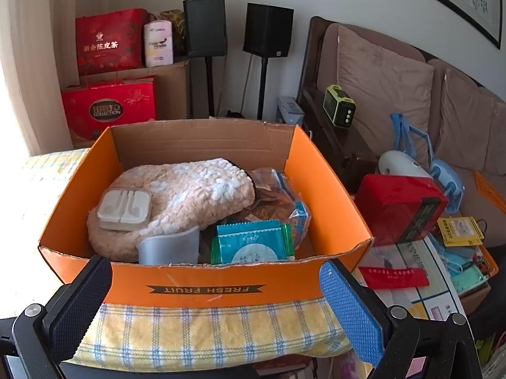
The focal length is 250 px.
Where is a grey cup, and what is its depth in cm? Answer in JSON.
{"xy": [169, 248], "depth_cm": 22.3}
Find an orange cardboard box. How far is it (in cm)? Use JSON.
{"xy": [207, 291], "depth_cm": 20.3}
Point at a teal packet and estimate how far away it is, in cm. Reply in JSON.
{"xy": [251, 244], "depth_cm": 23.4}
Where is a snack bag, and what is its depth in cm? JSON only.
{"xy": [276, 195], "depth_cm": 34.6}
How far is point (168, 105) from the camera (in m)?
0.819
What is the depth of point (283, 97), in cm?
113.6
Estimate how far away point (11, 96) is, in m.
0.385
